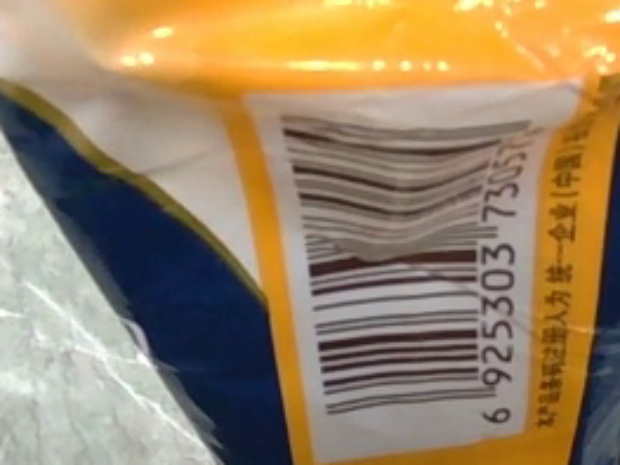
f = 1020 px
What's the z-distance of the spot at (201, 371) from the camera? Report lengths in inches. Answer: Somewhere near 2.8 inches.
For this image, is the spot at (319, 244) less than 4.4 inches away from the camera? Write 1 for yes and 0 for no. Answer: 1
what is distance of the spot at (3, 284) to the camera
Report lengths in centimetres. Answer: 41.3 centimetres, roughly.
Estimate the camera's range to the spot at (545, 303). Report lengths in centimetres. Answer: The depth is 6.8 centimetres.
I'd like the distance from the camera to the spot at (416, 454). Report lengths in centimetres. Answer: Around 7.8 centimetres.
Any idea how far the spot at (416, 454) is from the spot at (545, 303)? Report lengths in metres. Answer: I get 0.018 metres.
